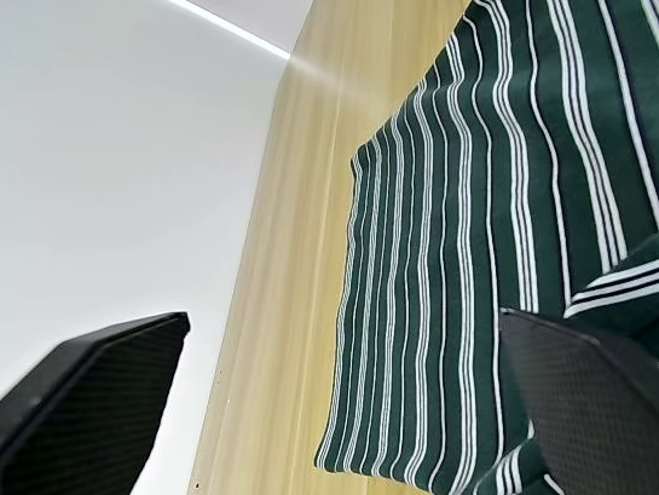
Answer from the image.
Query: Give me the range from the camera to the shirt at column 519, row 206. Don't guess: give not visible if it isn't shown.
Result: The z-distance from the camera to the shirt at column 519, row 206 is 17.4 centimetres.
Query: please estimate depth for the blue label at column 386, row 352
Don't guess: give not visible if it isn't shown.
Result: not visible
